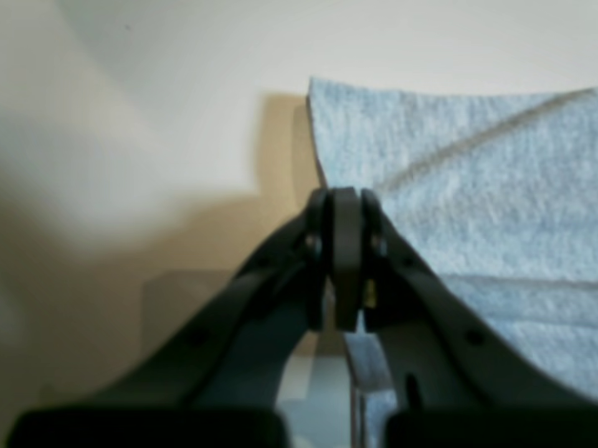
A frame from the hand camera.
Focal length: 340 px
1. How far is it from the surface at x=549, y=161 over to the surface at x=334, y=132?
89 mm.
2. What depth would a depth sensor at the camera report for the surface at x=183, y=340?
64 mm.
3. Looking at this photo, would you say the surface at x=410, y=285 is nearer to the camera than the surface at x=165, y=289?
Yes.
